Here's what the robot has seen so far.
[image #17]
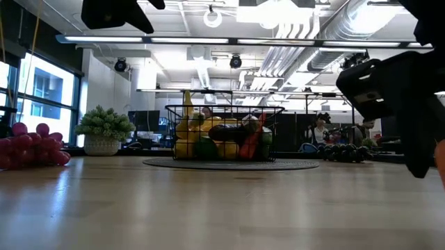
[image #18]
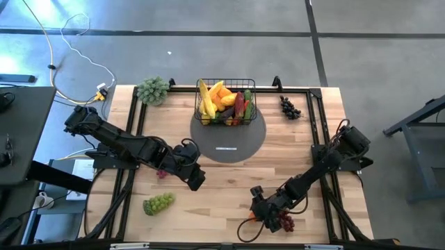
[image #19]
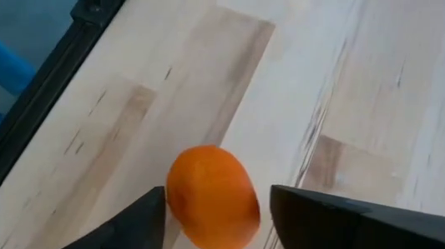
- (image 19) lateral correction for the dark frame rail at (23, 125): left
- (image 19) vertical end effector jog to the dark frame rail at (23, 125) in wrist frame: up 0.7 inches
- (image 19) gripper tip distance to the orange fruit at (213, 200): 0.4 inches
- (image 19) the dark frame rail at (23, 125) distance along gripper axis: 1.8 inches
